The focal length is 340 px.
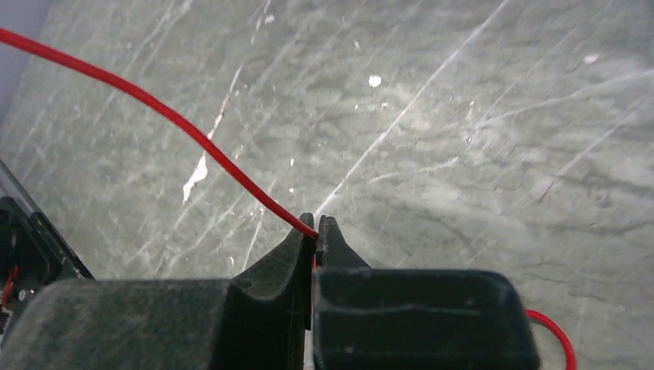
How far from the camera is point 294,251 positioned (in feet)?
0.328

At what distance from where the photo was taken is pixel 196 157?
257 mm

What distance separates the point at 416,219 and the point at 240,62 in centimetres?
18.2

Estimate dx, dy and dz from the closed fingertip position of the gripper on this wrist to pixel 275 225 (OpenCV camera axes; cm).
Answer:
(-2.9, 0.7, 5.4)

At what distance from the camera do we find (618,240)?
0.399 ft

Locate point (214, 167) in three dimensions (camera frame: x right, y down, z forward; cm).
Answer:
(-8.7, -1.2, 24.4)

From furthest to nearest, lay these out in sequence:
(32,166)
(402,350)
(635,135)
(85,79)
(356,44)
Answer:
(32,166)
(85,79)
(356,44)
(635,135)
(402,350)

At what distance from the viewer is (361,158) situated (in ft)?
0.601

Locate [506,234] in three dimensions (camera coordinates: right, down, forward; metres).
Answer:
(0.073, 0.022, 0.140)

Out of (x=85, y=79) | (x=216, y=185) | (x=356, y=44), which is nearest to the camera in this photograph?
(x=356, y=44)

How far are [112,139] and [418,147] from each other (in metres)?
0.310

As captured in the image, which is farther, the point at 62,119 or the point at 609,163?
the point at 62,119

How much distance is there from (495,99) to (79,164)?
1.330ft

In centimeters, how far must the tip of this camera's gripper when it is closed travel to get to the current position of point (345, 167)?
4.9

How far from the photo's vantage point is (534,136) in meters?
0.143

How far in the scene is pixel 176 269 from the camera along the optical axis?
241 mm

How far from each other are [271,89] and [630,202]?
0.201m

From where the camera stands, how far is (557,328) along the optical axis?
124 millimetres

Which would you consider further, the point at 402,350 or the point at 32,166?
the point at 32,166

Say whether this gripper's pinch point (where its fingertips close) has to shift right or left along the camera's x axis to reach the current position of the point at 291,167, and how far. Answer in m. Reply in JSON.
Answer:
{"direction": "left", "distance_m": 0.020}

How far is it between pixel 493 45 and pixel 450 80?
0.025 m

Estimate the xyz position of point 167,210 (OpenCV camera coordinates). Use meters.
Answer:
(-0.130, 0.021, 0.261)

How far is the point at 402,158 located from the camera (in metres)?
0.171

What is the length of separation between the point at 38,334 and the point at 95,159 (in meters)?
0.382

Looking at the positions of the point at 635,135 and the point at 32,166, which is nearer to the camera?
the point at 635,135

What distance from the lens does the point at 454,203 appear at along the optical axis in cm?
15.3

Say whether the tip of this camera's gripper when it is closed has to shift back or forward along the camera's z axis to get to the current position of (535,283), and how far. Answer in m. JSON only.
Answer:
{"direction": "back", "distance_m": 0.018}
